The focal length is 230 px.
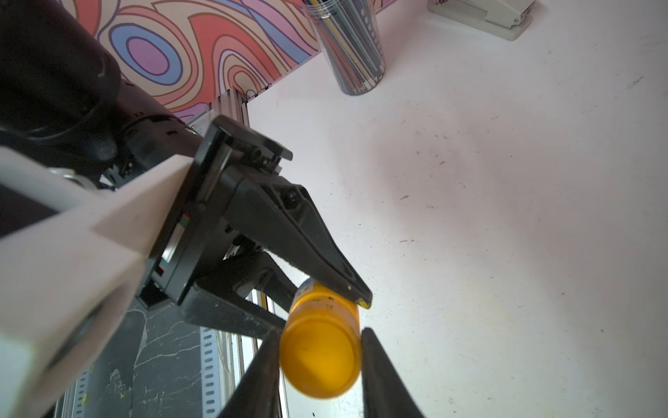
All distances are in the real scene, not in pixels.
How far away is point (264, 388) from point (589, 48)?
0.454 m

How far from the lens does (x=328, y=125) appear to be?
1.346 ft

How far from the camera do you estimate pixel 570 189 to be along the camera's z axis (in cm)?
25.1

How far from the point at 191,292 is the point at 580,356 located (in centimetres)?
33.3

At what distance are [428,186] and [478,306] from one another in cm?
14.3

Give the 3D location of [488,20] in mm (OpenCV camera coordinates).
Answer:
(229, -241, 320)

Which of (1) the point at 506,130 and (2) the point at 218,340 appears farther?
(2) the point at 218,340

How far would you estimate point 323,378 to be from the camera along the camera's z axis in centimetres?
8.6

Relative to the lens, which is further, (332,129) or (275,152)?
(332,129)

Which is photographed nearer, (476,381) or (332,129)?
(476,381)

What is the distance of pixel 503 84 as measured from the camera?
307 mm

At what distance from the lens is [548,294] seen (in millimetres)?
237

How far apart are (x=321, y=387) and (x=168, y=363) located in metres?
0.476

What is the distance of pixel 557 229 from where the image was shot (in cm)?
24.7

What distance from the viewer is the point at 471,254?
0.896 feet

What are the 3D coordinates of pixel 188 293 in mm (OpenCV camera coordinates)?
(-67, 39, 116)

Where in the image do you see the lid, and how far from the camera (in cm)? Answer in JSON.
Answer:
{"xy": [320, 361], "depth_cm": 8.6}

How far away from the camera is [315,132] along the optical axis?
41.8 cm
